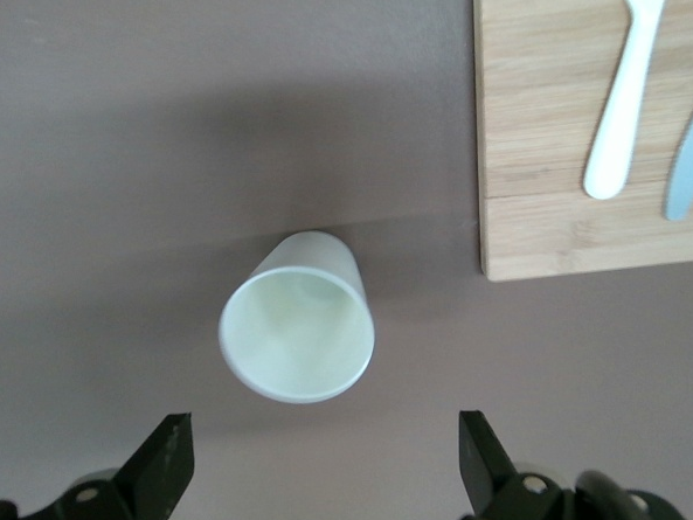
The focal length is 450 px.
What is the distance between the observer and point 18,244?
29.4 cm

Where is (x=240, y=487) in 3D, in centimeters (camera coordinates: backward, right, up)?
(-37.4, -8.7, -18.8)

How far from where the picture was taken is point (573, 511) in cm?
10.0

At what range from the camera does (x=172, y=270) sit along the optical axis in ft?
0.982

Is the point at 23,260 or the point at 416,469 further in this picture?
the point at 416,469

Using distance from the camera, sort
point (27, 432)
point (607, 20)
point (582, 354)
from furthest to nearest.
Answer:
point (27, 432) → point (582, 354) → point (607, 20)

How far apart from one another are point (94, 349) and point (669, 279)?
0.399 m

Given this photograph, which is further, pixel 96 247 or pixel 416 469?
pixel 416 469

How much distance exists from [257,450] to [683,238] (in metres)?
0.332

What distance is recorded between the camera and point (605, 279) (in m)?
0.295

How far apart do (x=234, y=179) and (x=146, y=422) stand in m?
0.207

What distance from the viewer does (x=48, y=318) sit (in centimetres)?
31.5

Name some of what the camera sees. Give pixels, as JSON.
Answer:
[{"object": "cup", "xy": [297, 331]}]

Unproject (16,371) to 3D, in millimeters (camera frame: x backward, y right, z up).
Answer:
(-333, -241, -81)

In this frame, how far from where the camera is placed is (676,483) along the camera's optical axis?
1.190 ft

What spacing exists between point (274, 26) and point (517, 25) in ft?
0.419

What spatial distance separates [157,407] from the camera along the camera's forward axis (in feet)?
1.127

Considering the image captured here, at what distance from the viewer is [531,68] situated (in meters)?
0.235
